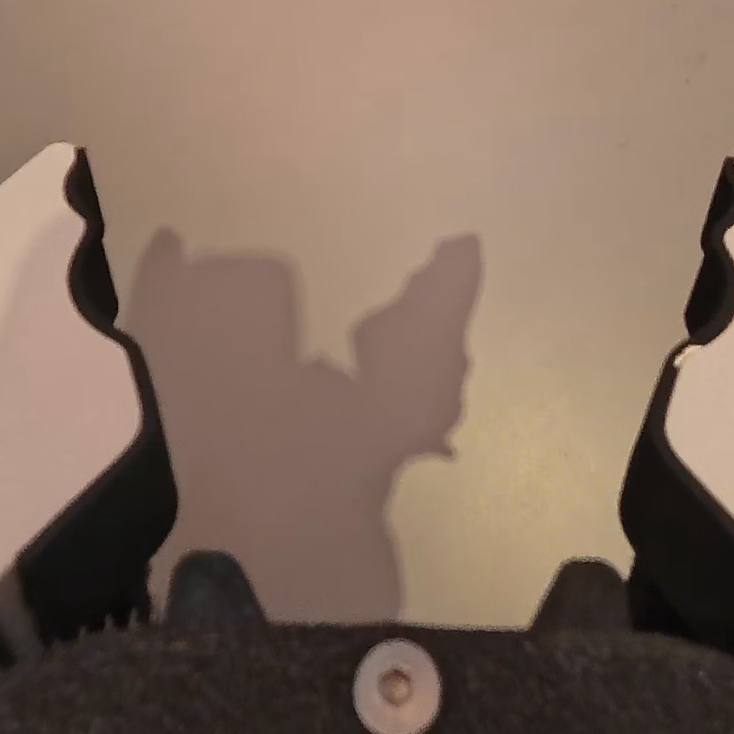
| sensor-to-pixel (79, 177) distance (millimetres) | 113 |
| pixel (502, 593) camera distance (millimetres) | 306 |
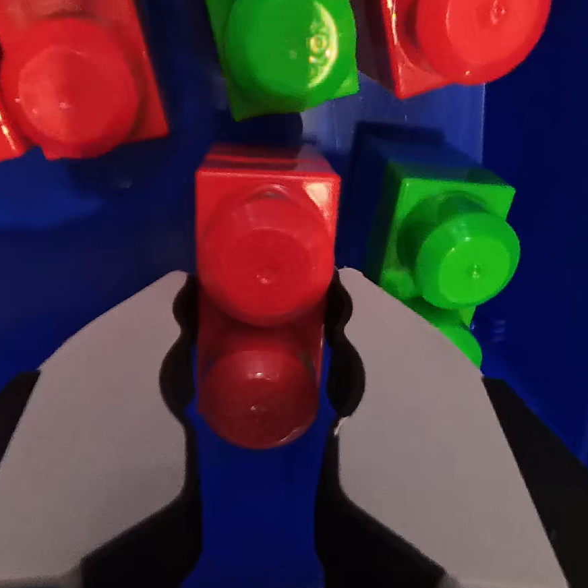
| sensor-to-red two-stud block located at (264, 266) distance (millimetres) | 104 |
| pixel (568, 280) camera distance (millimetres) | 167 |
